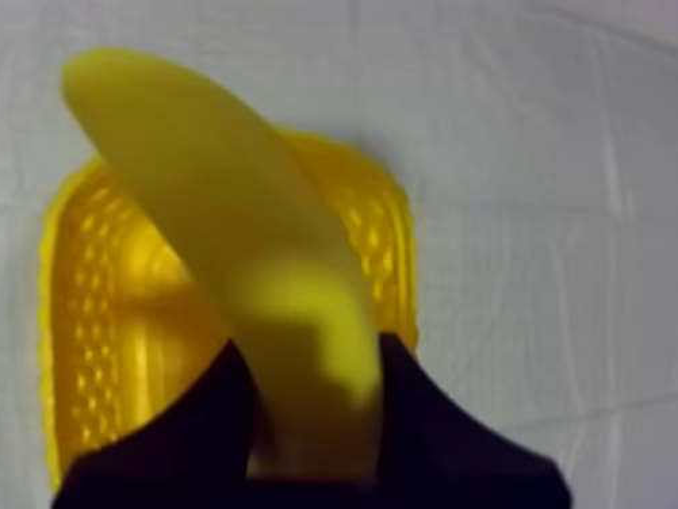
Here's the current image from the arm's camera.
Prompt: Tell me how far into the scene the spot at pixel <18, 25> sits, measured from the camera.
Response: The camera is 0.308 metres from the spot at pixel <18, 25>.

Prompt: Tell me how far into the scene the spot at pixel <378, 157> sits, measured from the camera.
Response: The camera is 0.364 metres from the spot at pixel <378, 157>.

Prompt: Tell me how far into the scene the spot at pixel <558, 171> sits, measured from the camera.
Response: The camera is 0.402 metres from the spot at pixel <558, 171>.

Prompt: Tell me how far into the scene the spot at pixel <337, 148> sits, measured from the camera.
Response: The camera is 0.250 metres from the spot at pixel <337, 148>.

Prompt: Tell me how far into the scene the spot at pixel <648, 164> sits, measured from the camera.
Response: The camera is 0.430 metres from the spot at pixel <648, 164>.

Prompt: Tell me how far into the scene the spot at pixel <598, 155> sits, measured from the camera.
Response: The camera is 0.415 metres from the spot at pixel <598, 155>.

